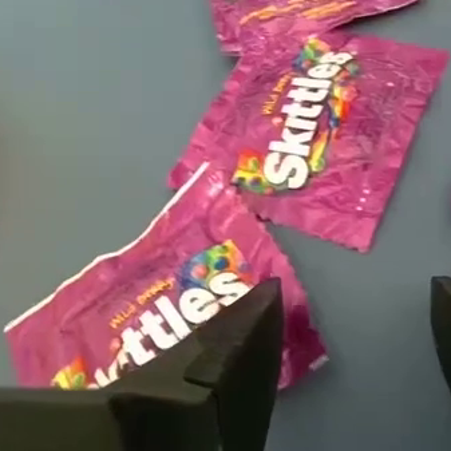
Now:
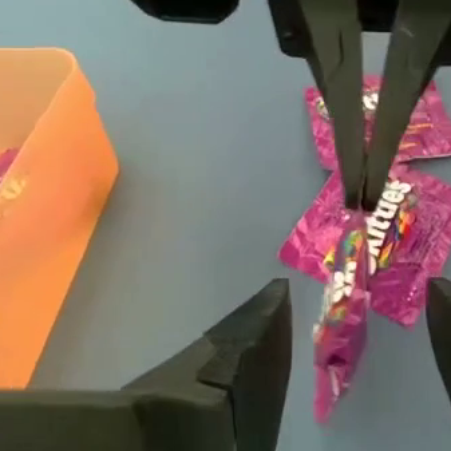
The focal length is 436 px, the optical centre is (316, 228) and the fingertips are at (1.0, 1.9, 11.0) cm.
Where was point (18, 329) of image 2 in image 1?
out of view
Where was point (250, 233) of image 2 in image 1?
[132, 162]
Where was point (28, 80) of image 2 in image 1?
out of view
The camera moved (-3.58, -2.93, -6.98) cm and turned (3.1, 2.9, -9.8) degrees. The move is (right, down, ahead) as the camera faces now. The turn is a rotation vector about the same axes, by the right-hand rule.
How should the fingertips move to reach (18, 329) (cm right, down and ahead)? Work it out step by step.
In image 1: out of view, so can't triangulate
Estimated depth ~ 17.6 cm
Right of the camera ~ -12.2 cm
Down from the camera ~ 4.1 cm
Offset = (right, down, depth) - fingertips = (-12.2, 4.1, 17.6) - (1.0, 1.9, 11.0) = (-13.2, 2.2, 6.6) cm
Would closing now pinch that exact spot? no
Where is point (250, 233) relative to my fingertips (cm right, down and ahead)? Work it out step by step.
In image 1: (132, 162)
Lens distortion: small
Corrected for the turn = (132, 162) rotated by (-3.1, -2.9, 9.8) degrees = (120, 152)
Shift in x = 120 - 250 = -130 px
Pixels from centre = 120 - 316 = -196 px
Depth = (focal length * move right - pixels from centre * move ahead) / shift = (436 * (-3.58) - (-196) * (-6.98)) / (-130) = (-1560.88 - 1368.08) / (-130) = -2928.96 / (-130) = 22.5 cm
Right of the camera = (x - centre x) * depth / focal length = (250 - 316) * 22.5 / 436 = -3.4 cm
Down from the camera = (y - centre y) * depth / focal length = (233 - 228) * 22.5 / 436 = 0.3 cm
Offset = (right, down, depth) - fingertips = (-3.4, 0.3, 22.5) - (1.0, 1.9, 11.0) = (-4.4, -1.6, 11.5) cm
Would closing now pinch that exact spot? no
